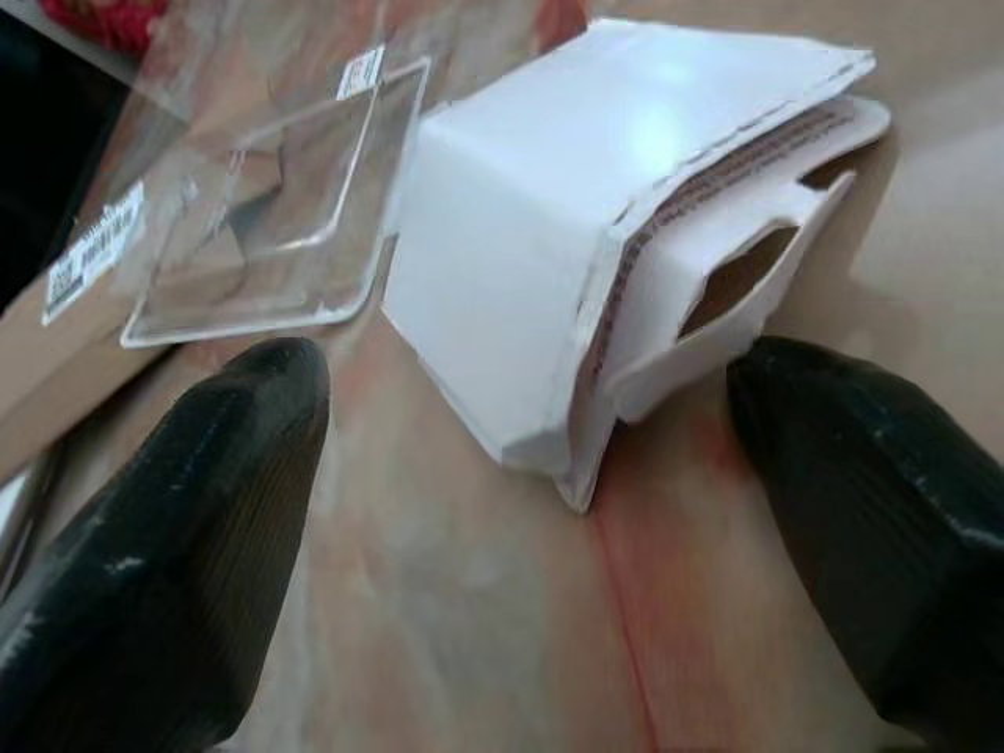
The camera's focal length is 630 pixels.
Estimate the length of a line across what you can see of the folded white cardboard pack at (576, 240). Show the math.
Actual size ≈ 9.5 cm
Opposite edges: (436, 381), (781, 36)
Size in the image = sqrt((781 - 436)^2 + (381 - 36)^2) = 488 px
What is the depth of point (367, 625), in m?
0.153
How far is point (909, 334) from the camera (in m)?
0.092
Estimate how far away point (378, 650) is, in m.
0.147
